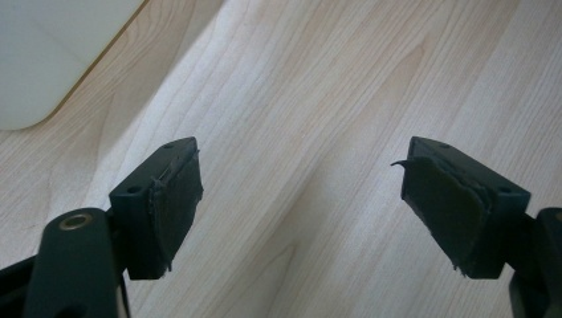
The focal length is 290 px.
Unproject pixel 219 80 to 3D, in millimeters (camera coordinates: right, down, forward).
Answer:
(-37, -47, 171)

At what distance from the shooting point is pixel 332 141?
0.538 feet

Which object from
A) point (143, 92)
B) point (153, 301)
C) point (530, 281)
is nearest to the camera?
point (530, 281)

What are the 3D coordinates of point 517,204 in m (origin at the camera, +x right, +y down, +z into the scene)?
(0.056, 0.011, 0.068)

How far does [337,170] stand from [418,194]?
65 mm

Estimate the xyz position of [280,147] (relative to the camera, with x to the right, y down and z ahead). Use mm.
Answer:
(0, -7, 163)

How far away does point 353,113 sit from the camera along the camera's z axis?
0.168 metres

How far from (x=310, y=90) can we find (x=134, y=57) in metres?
0.108

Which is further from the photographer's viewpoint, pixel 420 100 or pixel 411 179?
pixel 420 100

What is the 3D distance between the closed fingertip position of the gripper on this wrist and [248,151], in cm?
5.8

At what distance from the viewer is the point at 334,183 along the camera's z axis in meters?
0.159

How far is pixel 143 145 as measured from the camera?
16.2cm

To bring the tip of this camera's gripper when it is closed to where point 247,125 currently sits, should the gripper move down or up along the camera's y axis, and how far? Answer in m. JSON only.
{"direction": "up", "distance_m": 0.021}

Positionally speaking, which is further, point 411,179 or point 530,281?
point 411,179

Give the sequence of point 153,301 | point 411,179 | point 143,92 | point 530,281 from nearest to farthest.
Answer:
point 530,281, point 411,179, point 153,301, point 143,92

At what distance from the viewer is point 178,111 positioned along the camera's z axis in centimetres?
16.6

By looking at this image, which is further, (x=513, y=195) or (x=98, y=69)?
(x=98, y=69)

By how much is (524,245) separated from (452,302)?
100 mm

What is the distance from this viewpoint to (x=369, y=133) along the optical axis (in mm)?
165

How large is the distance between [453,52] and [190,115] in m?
0.165

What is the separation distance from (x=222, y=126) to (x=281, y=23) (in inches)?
2.99

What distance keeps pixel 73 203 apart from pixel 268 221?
10.6 centimetres

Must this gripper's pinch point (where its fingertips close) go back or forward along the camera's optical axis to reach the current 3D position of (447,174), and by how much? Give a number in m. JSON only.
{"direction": "back", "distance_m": 0.028}

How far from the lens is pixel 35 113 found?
15.4 cm

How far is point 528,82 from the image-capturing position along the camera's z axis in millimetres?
173

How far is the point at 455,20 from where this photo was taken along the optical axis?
181 millimetres

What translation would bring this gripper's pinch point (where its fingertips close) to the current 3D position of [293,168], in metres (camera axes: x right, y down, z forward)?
(-0.003, 0.003, 0.049)
